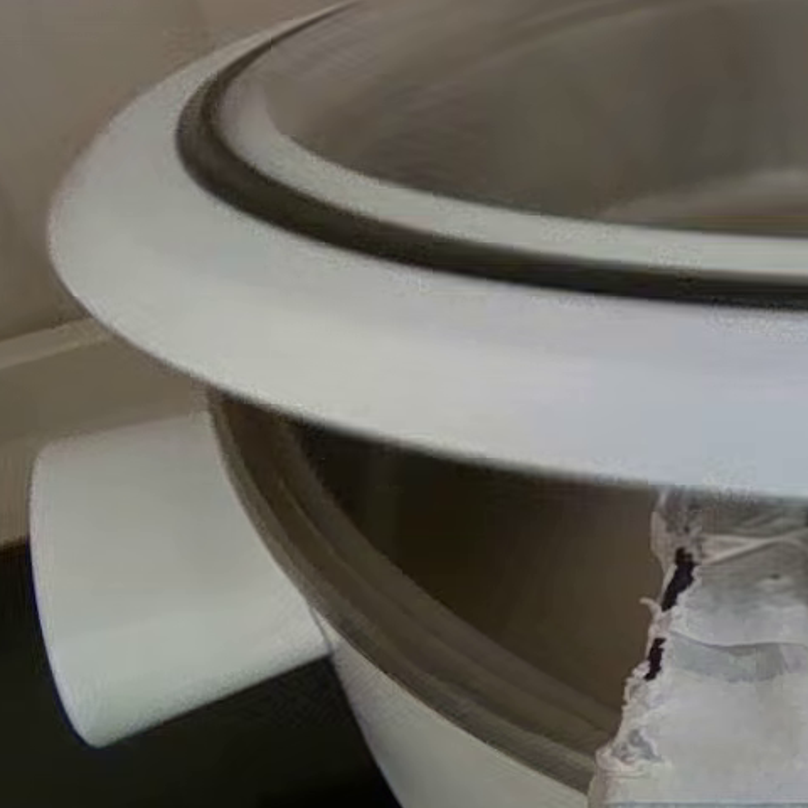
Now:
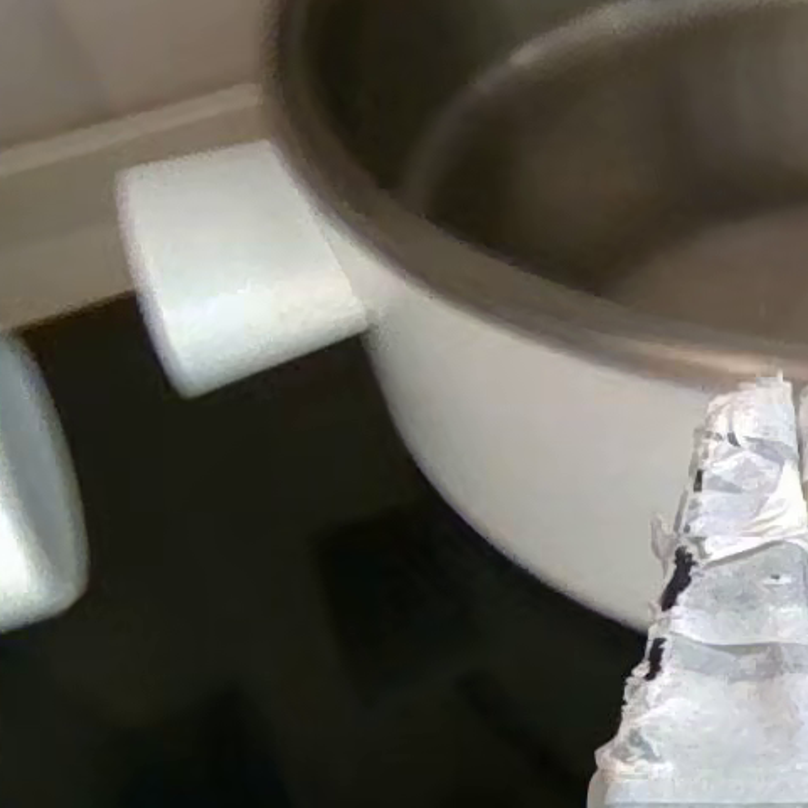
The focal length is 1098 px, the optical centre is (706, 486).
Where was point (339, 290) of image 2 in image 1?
[288, 609]
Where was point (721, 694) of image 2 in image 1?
on the gripper
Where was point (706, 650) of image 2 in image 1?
on the gripper
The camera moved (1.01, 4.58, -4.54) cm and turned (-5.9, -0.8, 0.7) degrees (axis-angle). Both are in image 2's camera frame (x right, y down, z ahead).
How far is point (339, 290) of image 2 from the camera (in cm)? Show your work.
In image 1: (288, 609)
Lens distortion: small
Corrected for the turn = (288, 609) rotated by (5.9, 0.8, -0.7) degrees = (309, 500)
Disparity in y = 500 − 290 = 210 px
Pixels from centre = 500 − 486 = 14 px
Depth = (focal length × move down − pixels from centre × move ahead) / disparity = (1098 × 4.58 − 14 × (-4.54)) / 210 = (5028.84 − (-63.56)) / 210 = 5092.4 / 210 = 24.2 cm
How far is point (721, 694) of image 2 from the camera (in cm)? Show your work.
In image 1: it moves with the camera, so can't triangulate
Depth by eye ≈ 8.9 cm
